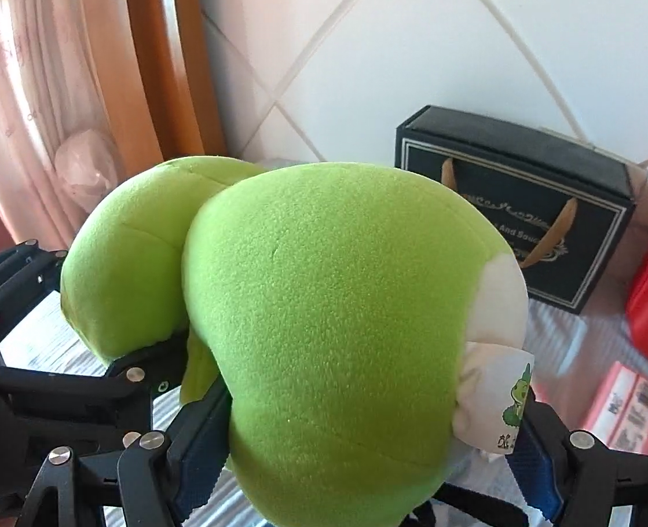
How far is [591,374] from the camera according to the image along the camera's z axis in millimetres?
307

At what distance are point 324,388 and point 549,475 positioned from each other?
0.184 ft

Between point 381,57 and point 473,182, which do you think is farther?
point 381,57

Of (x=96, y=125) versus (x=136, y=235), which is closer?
(x=136, y=235)

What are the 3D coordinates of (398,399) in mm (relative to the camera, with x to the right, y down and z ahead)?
(16, 30, 75)

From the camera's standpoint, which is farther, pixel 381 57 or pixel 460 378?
pixel 381 57

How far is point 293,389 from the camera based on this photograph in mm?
79

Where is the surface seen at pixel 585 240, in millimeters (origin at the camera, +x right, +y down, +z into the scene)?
(277, -27, 307)

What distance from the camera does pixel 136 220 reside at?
0.122 metres

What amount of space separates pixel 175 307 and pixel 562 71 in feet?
1.519

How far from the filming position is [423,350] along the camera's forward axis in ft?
0.249

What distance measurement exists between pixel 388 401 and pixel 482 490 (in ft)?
0.900

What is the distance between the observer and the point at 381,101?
0.512 meters

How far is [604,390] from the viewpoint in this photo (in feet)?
0.831

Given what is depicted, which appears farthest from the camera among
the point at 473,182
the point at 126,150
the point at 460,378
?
the point at 126,150

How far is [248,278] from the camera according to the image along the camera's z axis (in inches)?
3.55

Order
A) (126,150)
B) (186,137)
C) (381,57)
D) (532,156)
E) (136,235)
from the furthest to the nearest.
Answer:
(126,150) → (186,137) → (381,57) → (532,156) → (136,235)

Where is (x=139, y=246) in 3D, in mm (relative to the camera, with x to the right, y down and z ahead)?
(-68, -6, 120)

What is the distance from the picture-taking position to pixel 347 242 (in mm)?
79

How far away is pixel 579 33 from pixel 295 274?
0.446 meters

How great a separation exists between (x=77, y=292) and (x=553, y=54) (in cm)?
49.4

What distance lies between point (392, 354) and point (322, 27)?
56.7cm

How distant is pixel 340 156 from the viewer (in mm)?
630
